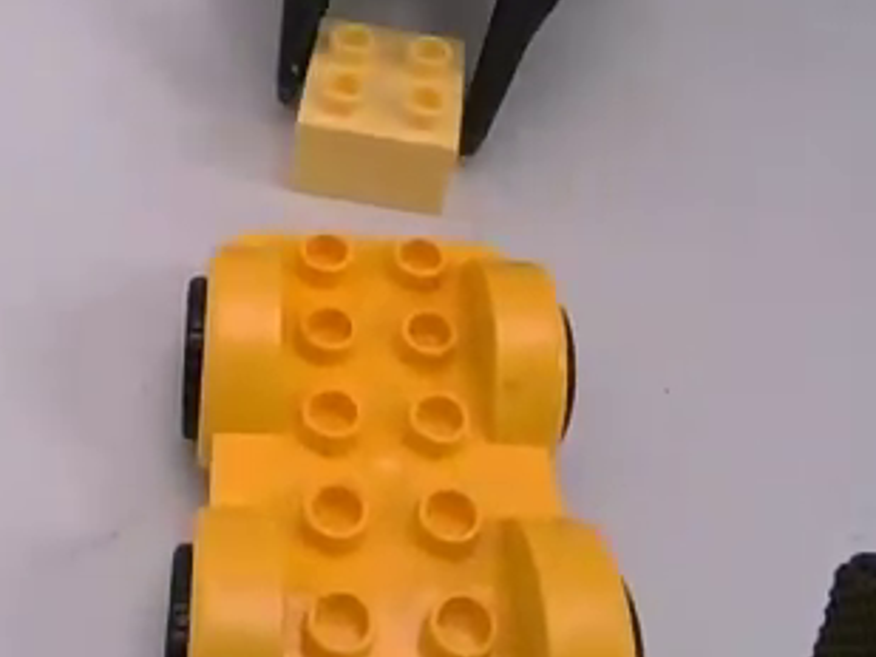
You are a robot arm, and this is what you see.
<question>Working up from the photo's lower edge, would the small yellow block near (378, 134) be met sooner than the black wheel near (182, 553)?</question>
<answer>no</answer>
<question>With scissors working up from the picture's bottom, which of the black wheel or the small yellow block near (378, 134) do they reach first?</question>
<answer>the black wheel</answer>
<question>If the black wheel and the small yellow block near (378, 134) are sorted by x with reverse=False, which ends up last, the small yellow block near (378, 134) or the black wheel?</question>
<answer>the small yellow block</answer>
<question>If the robot exchanged the positions of the small yellow block near (378, 134) and the black wheel, would the small yellow block near (378, 134) appear on the left or right of the black wheel?</question>
<answer>left</answer>
